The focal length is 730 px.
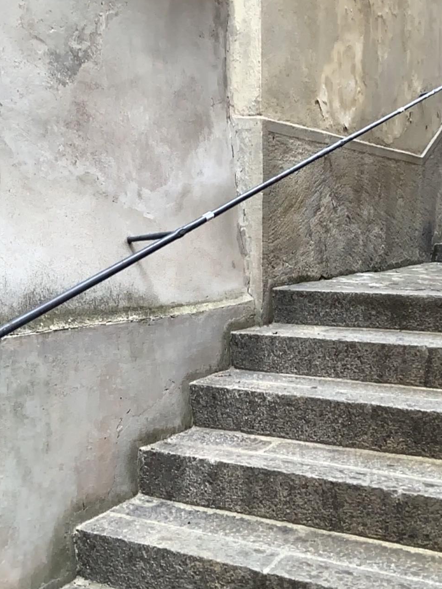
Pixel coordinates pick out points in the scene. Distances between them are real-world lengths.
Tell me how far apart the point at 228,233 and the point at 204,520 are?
4.15ft

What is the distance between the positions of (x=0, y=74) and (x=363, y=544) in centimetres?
174

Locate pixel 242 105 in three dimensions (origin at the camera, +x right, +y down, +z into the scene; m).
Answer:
(0.10, -0.84, 3.23)

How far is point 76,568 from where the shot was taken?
2.30 metres

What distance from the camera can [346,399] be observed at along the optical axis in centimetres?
252

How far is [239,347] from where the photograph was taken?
3.02 meters

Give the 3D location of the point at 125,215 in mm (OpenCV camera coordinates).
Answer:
(-341, -280, 2628)

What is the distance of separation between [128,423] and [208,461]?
319 millimetres

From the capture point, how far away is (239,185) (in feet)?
10.6

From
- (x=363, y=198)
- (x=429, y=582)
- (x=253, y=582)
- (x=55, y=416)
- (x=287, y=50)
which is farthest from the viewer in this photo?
(x=363, y=198)

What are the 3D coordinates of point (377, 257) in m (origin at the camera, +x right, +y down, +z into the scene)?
(0.94, -0.22, 4.36)

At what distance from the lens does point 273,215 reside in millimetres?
3305

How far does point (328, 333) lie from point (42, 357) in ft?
3.83

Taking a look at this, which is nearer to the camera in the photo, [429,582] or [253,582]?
[429,582]

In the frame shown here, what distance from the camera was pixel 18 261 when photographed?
2215 millimetres

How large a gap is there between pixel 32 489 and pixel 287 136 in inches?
80.8

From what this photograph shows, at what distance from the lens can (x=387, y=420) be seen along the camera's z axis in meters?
2.45

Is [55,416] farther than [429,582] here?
Yes

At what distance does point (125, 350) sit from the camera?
8.24 ft

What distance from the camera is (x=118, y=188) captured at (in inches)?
103

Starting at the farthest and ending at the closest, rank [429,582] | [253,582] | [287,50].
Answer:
[287,50] → [253,582] → [429,582]

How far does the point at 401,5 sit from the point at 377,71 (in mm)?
728
